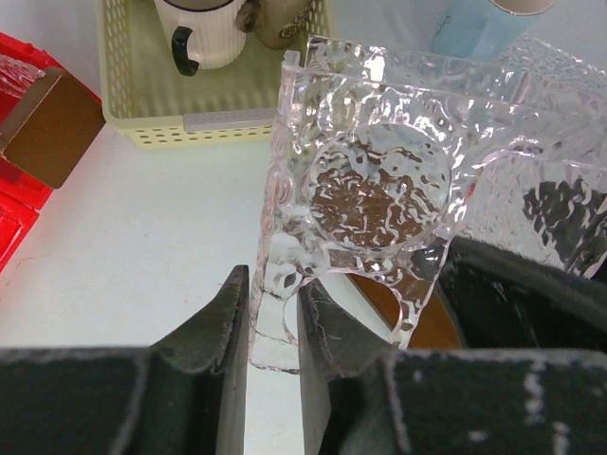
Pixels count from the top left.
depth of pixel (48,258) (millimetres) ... 381
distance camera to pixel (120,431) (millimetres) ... 39
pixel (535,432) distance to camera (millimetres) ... 30
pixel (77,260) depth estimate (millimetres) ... 384
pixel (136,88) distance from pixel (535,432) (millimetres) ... 465
